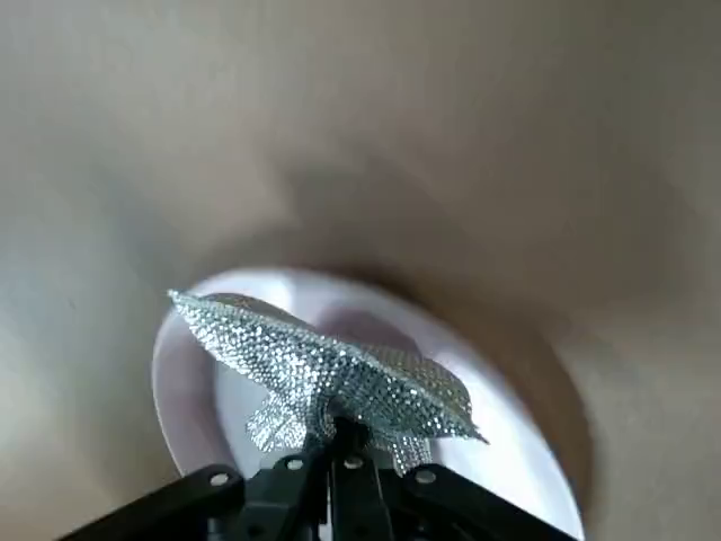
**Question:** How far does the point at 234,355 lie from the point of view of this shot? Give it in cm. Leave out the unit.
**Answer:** 13.0

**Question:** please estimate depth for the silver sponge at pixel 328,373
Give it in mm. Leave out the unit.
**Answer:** 125

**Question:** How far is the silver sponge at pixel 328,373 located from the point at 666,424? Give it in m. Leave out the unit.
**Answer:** 0.096

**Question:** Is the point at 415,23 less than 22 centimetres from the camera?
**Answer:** yes

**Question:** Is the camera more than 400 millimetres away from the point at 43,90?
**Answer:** no

